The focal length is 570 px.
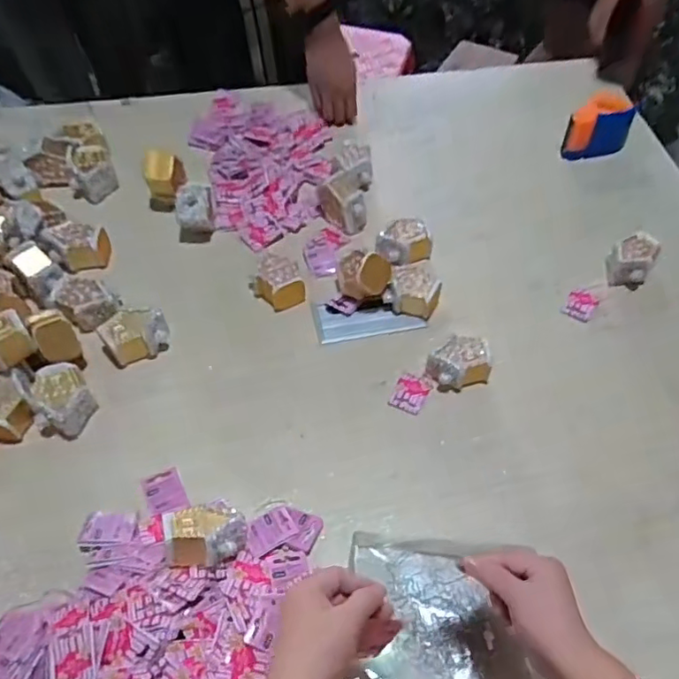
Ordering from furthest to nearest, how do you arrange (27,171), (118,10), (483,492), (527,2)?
(527,2) → (118,10) → (27,171) → (483,492)

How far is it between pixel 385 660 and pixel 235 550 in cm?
20.1

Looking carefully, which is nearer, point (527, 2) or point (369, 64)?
point (369, 64)

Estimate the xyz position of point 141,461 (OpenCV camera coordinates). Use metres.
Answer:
(-0.267, 0.174, 0.782)

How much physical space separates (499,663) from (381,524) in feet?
0.666

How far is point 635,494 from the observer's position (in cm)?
64.4

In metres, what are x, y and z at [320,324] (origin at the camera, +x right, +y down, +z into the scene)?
(-0.023, -0.012, 0.842)

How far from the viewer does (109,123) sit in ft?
3.647

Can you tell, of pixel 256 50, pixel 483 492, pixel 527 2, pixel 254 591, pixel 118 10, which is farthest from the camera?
pixel 527 2

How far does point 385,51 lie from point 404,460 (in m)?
1.374

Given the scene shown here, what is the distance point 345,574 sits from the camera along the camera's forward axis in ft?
1.405

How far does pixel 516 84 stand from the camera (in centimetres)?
115.4

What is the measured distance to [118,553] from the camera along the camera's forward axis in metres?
0.614

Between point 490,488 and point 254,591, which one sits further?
point 490,488

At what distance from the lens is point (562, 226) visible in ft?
2.990

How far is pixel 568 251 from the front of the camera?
2.963ft

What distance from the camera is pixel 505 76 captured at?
1.205m

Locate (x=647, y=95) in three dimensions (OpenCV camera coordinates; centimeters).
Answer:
(111.0, -83.9, 215.0)

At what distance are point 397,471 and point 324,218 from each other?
0.457 metres

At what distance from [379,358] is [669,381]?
42.1 cm

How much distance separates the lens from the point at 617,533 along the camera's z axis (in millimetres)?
642

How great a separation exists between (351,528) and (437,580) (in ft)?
0.386

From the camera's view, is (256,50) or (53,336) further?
(256,50)
